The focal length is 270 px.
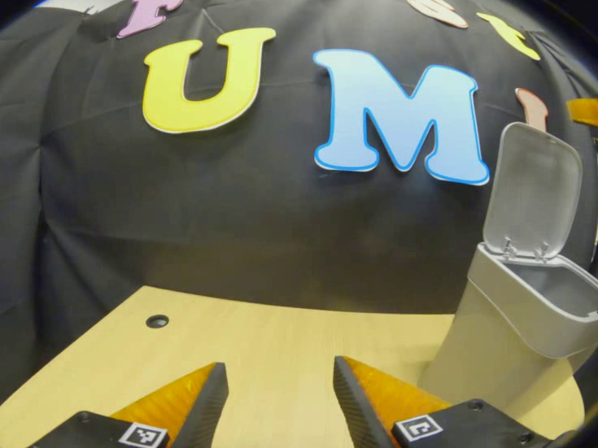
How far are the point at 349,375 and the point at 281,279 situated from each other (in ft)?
1.762

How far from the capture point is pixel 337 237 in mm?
591

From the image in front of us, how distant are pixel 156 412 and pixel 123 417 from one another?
1.6 centimetres

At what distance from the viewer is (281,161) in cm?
55.7

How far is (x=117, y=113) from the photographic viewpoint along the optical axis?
1.814 feet

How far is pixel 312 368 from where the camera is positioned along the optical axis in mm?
474

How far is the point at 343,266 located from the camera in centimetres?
61.0

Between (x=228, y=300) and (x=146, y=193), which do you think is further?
(x=228, y=300)

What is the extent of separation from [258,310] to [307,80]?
69.0 cm

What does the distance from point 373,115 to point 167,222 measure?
1.931 feet

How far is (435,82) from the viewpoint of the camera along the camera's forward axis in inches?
18.37

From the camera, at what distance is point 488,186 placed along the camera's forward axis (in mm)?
511

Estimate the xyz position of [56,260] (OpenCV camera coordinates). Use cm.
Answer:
(-94.1, 13.6, 67.1)

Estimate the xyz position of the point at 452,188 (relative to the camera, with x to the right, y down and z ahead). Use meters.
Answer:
(0.359, -0.102, 0.525)

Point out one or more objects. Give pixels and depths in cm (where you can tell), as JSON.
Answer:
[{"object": "black cloth wall", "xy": [240, 219], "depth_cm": 60.4}, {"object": "garbage bin", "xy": [508, 333]}]

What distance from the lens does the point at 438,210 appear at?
54.5cm

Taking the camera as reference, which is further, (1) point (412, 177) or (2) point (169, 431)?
(1) point (412, 177)

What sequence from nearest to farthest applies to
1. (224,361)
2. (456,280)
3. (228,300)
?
(224,361) → (456,280) → (228,300)
